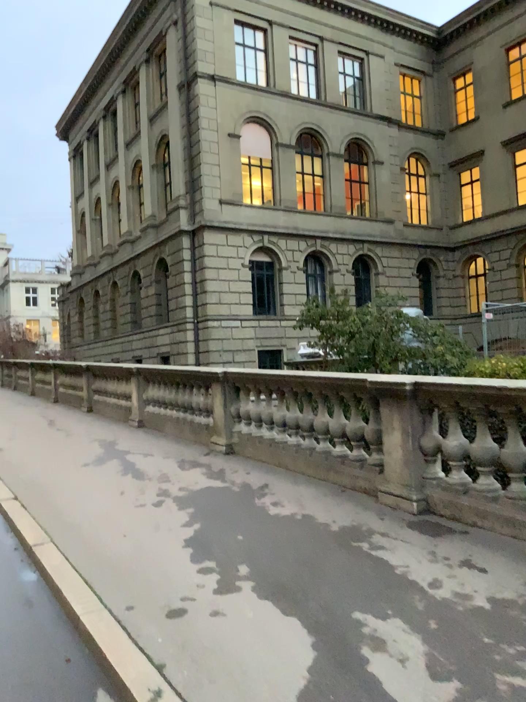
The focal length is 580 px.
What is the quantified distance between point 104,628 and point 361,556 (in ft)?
5.34

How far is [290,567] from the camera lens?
362 centimetres

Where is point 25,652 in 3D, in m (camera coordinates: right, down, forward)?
(-1.19, 1.55, 2.92)

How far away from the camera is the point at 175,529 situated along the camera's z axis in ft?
14.5

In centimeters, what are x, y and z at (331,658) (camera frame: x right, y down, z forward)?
(31, 141, 262)

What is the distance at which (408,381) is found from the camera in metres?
4.64

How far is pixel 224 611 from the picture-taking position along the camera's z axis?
10.2 feet

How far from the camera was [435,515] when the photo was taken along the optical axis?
4.41 m

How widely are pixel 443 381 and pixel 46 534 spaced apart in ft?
10.7

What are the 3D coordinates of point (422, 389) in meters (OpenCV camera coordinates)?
(1.26, 0.36, 4.61)

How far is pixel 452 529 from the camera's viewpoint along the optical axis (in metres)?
4.14

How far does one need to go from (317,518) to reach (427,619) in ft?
5.47

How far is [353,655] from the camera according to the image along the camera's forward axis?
2627 millimetres

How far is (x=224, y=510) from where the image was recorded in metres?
4.82

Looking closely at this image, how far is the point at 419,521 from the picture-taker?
4344 millimetres

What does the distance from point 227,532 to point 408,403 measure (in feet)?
5.74
